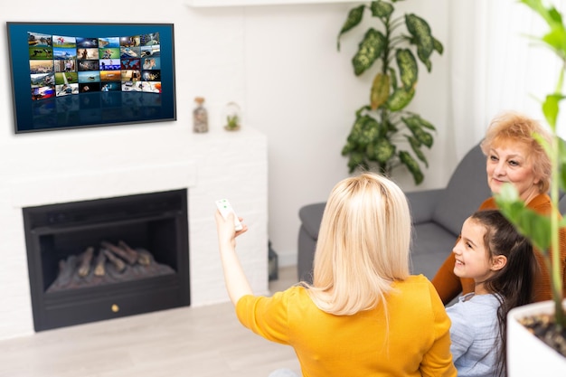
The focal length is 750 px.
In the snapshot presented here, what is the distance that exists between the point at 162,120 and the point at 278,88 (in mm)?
681

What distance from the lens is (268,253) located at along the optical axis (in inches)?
163

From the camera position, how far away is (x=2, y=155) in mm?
3375

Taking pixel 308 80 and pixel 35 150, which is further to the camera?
pixel 308 80

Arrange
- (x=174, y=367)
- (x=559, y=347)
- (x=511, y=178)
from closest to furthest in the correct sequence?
1. (x=559, y=347)
2. (x=511, y=178)
3. (x=174, y=367)

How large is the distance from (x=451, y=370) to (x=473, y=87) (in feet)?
8.10

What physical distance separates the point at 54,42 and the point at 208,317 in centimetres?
153

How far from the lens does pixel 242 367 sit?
11.0ft

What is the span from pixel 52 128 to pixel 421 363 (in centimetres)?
233

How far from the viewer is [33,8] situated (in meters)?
3.47

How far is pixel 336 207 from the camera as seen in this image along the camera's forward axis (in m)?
1.72

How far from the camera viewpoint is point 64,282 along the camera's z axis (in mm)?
3705

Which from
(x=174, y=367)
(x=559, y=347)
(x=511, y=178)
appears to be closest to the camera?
(x=559, y=347)

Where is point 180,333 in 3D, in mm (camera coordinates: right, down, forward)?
(-496, 699, 3648)

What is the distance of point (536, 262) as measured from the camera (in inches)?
83.6

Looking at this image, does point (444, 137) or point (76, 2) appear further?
point (444, 137)

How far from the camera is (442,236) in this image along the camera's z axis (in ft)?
12.1

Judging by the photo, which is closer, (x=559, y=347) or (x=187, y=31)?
(x=559, y=347)

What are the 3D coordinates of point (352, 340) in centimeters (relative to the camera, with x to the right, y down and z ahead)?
(16, 36, 177)

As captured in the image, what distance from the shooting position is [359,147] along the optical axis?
4227 mm

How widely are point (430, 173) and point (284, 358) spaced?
1725 millimetres

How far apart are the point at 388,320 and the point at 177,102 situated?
92.9 inches

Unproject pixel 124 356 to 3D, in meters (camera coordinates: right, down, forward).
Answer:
(-0.72, 0.76, 3.42)
